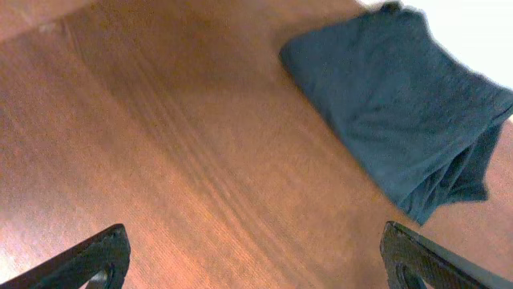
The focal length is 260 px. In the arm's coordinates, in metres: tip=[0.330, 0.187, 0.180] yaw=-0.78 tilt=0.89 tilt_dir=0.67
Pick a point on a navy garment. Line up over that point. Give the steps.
Navy garment: at (415, 112)
Spot straight below the gripper: (229, 253)
Gap right in the picture ≈ 0.218 m
Gap up in the picture ≈ 0.162 m
Picture right, in the arm's axes = (cos(yaw), sin(yaw)) = (cos(-0.78), sin(-0.78)) = (0.711, -0.703)
Picture up, in the arm's axes = (-sin(yaw), cos(yaw)) = (0.703, 0.711)
Move = gap right * picture right + gap up * picture up = 0.218 * (0.711, -0.703) + 0.162 * (0.703, 0.711) = (0.269, -0.038) m
Goal = tip + move = (0.330, 0.187) + (0.269, -0.038) = (0.599, 0.149) m
Length of the move = sqrt(0.269^2 + (-0.038)^2) = 0.272 m
Lined up before the move (within 0.02 m)? 0.272 >= 0.02, so no
